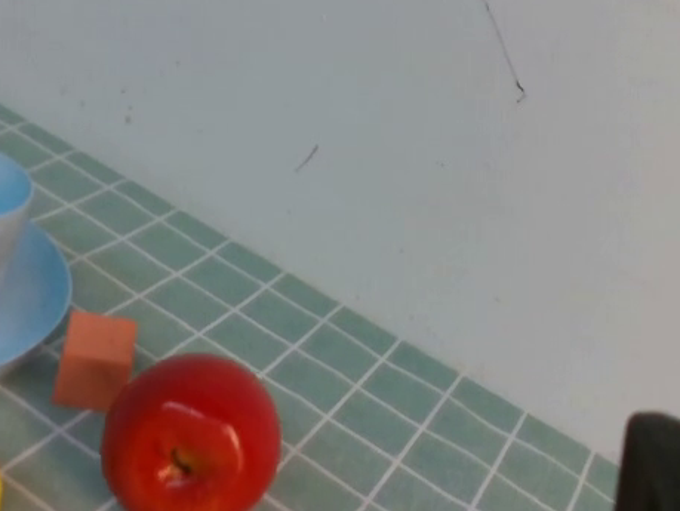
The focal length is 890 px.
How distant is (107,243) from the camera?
0.564 metres

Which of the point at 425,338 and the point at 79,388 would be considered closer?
the point at 79,388

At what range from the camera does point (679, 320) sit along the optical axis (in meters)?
0.496

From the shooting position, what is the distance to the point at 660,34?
44.1cm

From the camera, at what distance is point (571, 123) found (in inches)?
18.86

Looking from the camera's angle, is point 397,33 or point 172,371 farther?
point 397,33

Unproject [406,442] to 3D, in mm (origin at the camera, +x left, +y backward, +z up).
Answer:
(-37, -504, -104)

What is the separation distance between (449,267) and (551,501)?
144mm

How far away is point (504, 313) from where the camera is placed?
54.1cm

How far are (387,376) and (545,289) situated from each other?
10.8 cm

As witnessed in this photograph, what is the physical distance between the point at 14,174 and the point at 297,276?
203mm

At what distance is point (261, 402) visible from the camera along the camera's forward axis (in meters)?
0.405

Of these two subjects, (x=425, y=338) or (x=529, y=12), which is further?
(x=425, y=338)

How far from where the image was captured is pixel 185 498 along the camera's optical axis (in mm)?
388

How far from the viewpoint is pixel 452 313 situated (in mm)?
557

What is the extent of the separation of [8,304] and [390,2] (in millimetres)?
268

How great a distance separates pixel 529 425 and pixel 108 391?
0.842ft

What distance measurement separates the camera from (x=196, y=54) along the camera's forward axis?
0.567 m

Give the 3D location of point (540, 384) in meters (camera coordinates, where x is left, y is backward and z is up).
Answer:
(-0.121, -0.549, -0.078)

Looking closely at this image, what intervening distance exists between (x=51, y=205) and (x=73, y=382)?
0.593 ft

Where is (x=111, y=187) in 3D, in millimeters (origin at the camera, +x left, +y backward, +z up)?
(158, -615, 47)
